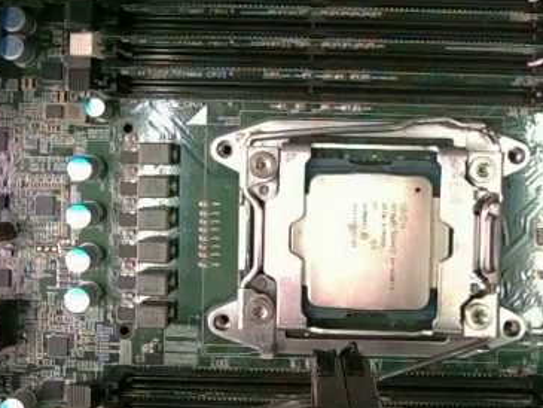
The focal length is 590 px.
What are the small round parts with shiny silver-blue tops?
Capacitors

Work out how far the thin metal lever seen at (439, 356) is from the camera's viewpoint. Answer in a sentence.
The range from the camera to the thin metal lever seen at (439, 356) is 190 mm.

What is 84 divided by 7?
84 divided by 7 is 12.

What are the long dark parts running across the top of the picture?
Memory slots

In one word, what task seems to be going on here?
Assembly

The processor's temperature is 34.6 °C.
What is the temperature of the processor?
The processor's temperature is 34.6 °C.

